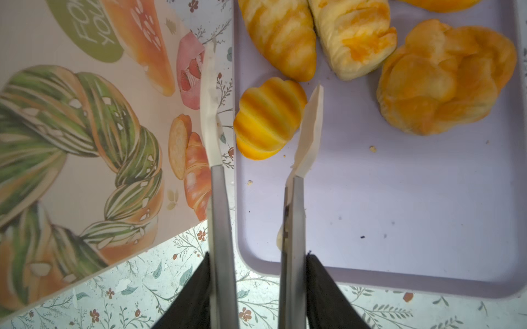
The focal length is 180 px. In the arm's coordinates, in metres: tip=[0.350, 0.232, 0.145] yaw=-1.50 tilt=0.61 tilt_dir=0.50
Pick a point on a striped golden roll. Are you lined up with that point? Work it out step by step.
Striped golden roll: at (269, 115)
Spot straight below the gripper: (289, 215)
Error right in the image ≈ -0.011 m
Error up in the image ≈ 0.097 m
Image right, in the arm's axes = (cos(yaw), sin(yaw)) = (cos(-1.50), sin(-1.50)) = (0.071, -0.997)
Image up, in the arm's axes = (-sin(yaw), cos(yaw)) = (0.997, 0.071)
Move = error right * image right + error up * image up = -0.011 * (0.071, -0.997) + 0.097 * (0.997, 0.071) = (0.096, 0.018) m
Goal = tip + move = (0.350, 0.232) + (0.096, 0.018) = (0.446, 0.250) m
Length of the move = sqrt(0.096^2 + 0.018^2) = 0.098 m
Lined up (within 0.02 m)? 0.098 >= 0.02, so no
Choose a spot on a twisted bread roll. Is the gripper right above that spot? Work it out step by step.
Twisted bread roll: at (445, 76)
Spot straight below the gripper: (289, 215)
Error right in the image ≈ 0.129 m
Error up in the image ≈ 0.115 m
Image right, in the arm's axes = (cos(yaw), sin(yaw)) = (cos(-1.50), sin(-1.50)) = (0.071, -0.997)
Image up, in the arm's axes = (-sin(yaw), cos(yaw)) = (0.997, 0.071)
Move = error right * image right + error up * image up = 0.129 * (0.071, -0.997) + 0.115 * (0.997, 0.071) = (0.124, -0.120) m
Goal = tip + move = (0.350, 0.232) + (0.124, -0.120) = (0.474, 0.112) m
Length of the move = sqrt(0.124^2 + (-0.120)^2) = 0.173 m
Lined up (within 0.02 m)? 0.173 >= 0.02, so no
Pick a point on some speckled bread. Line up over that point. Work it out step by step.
Speckled bread: at (357, 36)
Spot straight below the gripper: (289, 215)
Error right in the image ≈ 0.068 m
Error up in the image ≈ 0.158 m
Image right, in the arm's axes = (cos(yaw), sin(yaw)) = (cos(-1.50), sin(-1.50)) = (0.071, -0.997)
Image up, in the arm's axes = (-sin(yaw), cos(yaw)) = (0.997, 0.071)
Move = error right * image right + error up * image up = 0.068 * (0.071, -0.997) + 0.158 * (0.997, 0.071) = (0.162, -0.057) m
Goal = tip + move = (0.350, 0.232) + (0.162, -0.057) = (0.512, 0.175) m
Length of the move = sqrt(0.162^2 + (-0.057)^2) = 0.172 m
Already lined up (within 0.02 m)? 0.172 >= 0.02, so no
